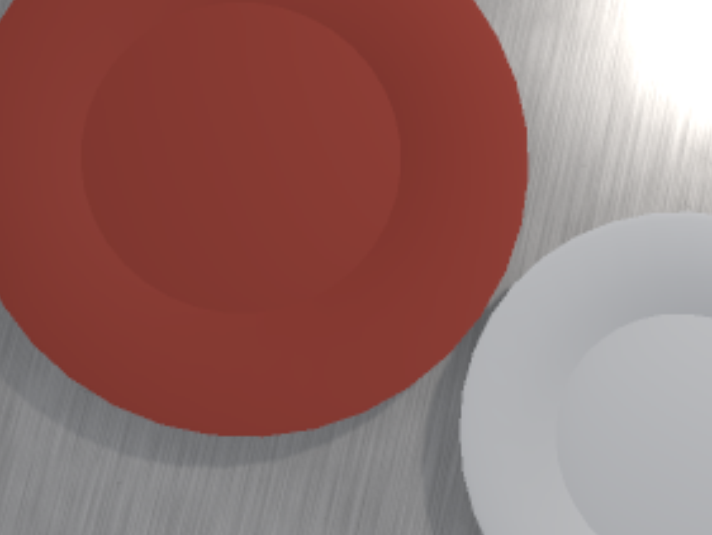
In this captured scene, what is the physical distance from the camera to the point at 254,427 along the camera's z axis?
56.6 centimetres

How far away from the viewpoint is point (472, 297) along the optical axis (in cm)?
58.2

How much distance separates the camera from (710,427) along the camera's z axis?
0.594 meters

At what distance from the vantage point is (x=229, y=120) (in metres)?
0.593

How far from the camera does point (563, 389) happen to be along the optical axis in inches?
23.25
